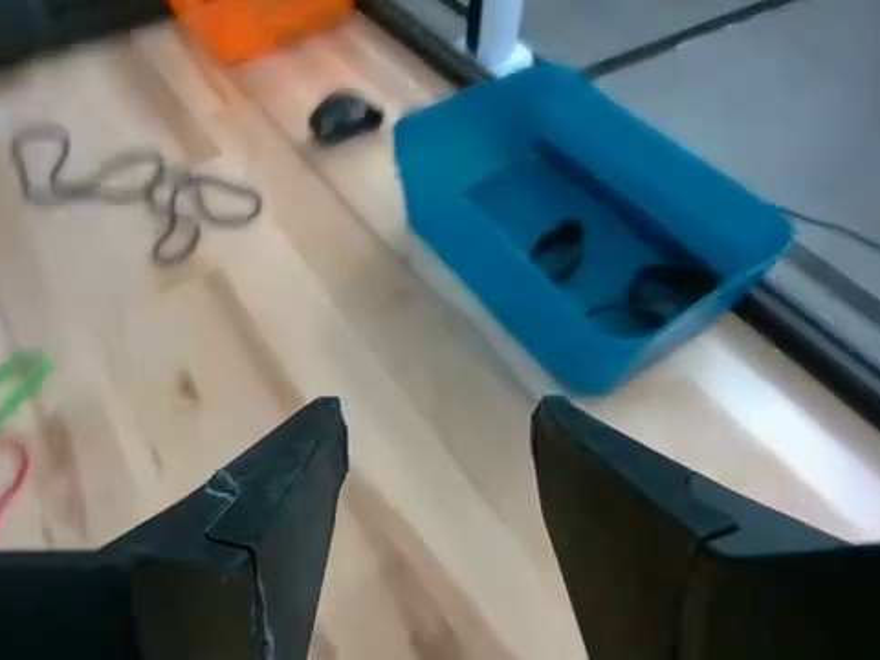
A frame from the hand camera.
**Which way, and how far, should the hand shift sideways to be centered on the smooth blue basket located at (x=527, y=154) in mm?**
82 right

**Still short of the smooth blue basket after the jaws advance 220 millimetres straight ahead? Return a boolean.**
true

